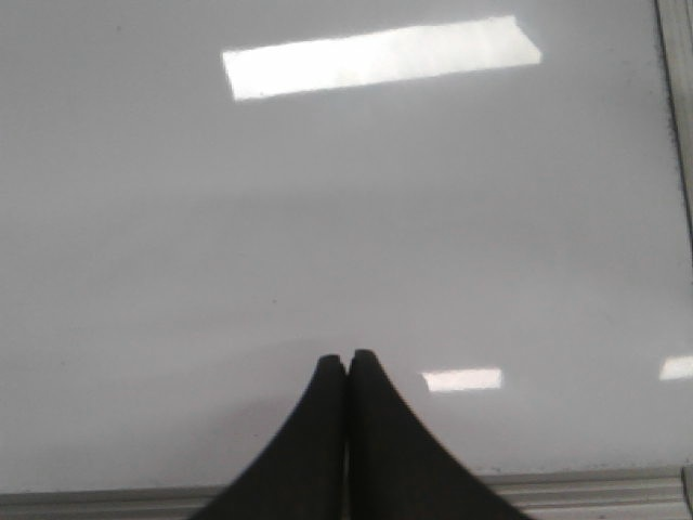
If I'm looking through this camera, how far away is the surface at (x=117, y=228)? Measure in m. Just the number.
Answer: 0.179
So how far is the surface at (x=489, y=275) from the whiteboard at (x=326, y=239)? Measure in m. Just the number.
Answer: 0.054
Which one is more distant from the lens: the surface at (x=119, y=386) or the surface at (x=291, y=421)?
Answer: surface at (x=119, y=386)
